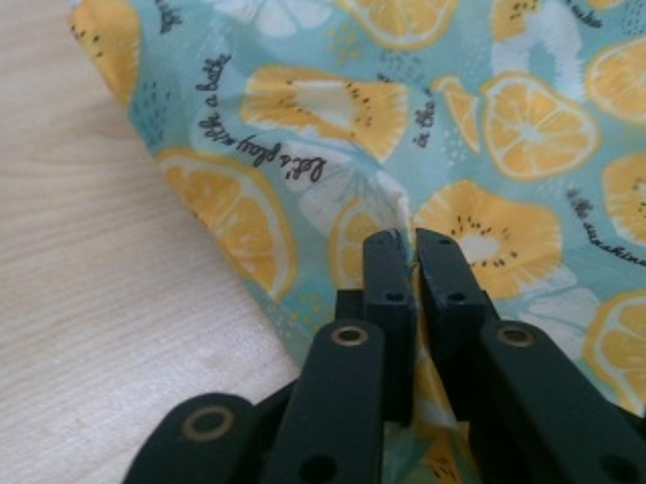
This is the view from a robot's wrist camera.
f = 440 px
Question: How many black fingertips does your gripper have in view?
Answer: There are two black fingertips in view.

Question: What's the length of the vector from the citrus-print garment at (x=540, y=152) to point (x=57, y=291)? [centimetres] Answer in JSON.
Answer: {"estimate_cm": 18.3}

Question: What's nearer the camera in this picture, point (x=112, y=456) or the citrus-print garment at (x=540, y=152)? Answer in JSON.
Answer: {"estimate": "point (x=112, y=456)"}

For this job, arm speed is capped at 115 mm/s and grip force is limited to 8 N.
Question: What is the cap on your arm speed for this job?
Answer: My arm speed is capped at 115 mm/s.

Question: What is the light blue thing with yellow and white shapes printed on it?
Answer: Fruit-print fabric

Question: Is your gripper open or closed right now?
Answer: Closed, pinching the material

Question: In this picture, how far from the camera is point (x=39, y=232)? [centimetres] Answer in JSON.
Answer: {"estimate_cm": 15.3}

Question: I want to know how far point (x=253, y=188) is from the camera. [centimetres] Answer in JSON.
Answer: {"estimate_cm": 13.1}

